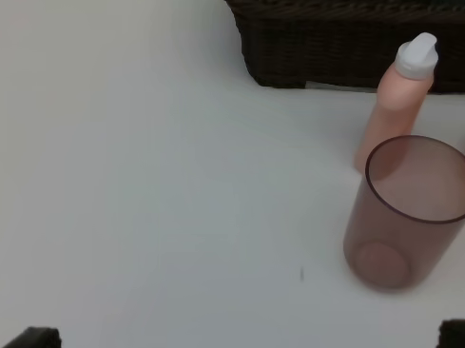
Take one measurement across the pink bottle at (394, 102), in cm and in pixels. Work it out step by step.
Real span ≈ 3.3 cm
Opposite edges: (376, 94), (417, 112)
Span in the image = sqrt((417 - 376)^2 + (112 - 94)^2) = 45 px
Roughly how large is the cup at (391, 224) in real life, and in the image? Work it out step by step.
Real span ≈ 10.9 cm
Opposite edges: (356, 275), (448, 145)
Span in the image = sqrt((448 - 356)^2 + (275 - 145)^2) = 159 px
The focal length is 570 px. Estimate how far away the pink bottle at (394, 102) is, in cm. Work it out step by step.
Distance from the camera = focal length * real span / span in the image = 570 * 3.3 / 45 = 41.8 cm
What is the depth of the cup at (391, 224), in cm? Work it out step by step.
Distance from the camera = focal length * real span / span in the image = 570 * 10.9 / 159 = 39.1 cm
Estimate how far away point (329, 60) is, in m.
0.492
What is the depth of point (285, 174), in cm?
47.1
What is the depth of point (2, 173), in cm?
45.4
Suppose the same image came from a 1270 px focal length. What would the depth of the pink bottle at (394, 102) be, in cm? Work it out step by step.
Distance from the camera = focal length * real span / span in the image = 1270 * 3.3 / 45 = 93.1 cm
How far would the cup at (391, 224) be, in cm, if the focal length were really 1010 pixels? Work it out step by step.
Distance from the camera = focal length * real span / span in the image = 1010 * 10.9 / 159 = 69.2 cm
